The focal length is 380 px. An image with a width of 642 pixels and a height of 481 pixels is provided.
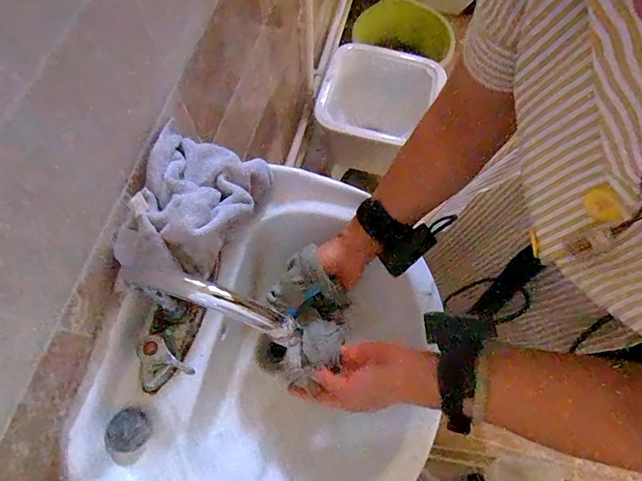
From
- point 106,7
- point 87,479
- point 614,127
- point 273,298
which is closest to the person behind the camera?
point 614,127

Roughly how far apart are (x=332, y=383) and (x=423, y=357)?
0.111 m

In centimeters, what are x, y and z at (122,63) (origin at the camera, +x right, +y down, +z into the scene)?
(-21.0, -18.7, 40.7)

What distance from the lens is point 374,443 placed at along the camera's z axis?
1.663 ft

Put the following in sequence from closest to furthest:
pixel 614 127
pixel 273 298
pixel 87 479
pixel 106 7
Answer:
pixel 614 127 < pixel 106 7 < pixel 87 479 < pixel 273 298

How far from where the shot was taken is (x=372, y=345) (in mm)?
469

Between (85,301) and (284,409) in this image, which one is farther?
(284,409)

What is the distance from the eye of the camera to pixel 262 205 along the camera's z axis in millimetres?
544

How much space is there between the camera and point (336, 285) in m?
0.509

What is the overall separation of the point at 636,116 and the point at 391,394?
1.121ft

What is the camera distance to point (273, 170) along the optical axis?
543mm

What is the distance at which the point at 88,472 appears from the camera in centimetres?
39.8

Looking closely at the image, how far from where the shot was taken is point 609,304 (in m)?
0.256

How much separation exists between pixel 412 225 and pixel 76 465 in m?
0.454

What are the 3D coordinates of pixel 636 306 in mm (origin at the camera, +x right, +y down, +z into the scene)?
(195, 41, 238)

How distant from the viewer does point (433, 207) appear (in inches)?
18.83

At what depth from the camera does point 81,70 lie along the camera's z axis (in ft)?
1.235

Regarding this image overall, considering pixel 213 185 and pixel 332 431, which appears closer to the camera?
pixel 213 185

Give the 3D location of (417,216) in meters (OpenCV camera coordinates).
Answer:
(0.122, -0.031, 0.485)

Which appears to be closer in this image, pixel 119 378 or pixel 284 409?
pixel 119 378

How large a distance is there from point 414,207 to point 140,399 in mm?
398

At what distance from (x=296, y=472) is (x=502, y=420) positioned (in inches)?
10.61

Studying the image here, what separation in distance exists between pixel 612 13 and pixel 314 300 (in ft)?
1.322
